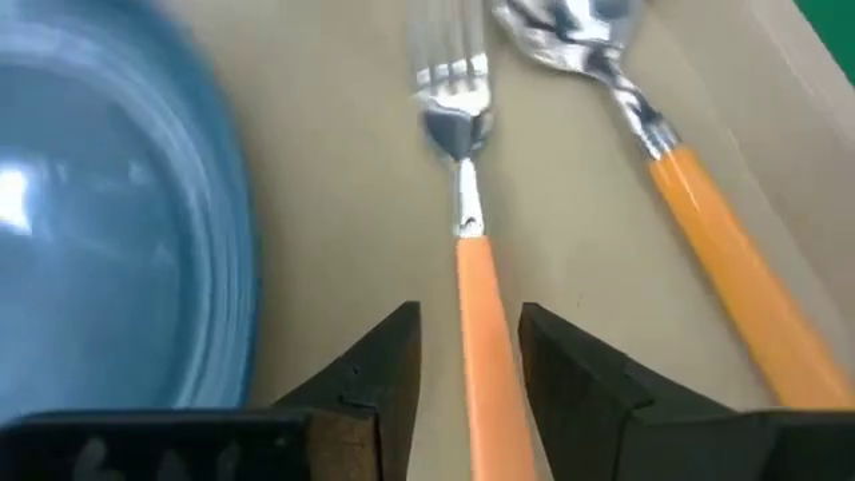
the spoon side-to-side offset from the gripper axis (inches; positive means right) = +1.3
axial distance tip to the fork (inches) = 2.6
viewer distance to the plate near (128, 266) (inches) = 5.6
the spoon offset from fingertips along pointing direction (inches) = 2.0
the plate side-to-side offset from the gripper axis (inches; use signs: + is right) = -4.4
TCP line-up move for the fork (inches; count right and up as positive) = -0.2, +3.0
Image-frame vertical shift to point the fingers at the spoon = up
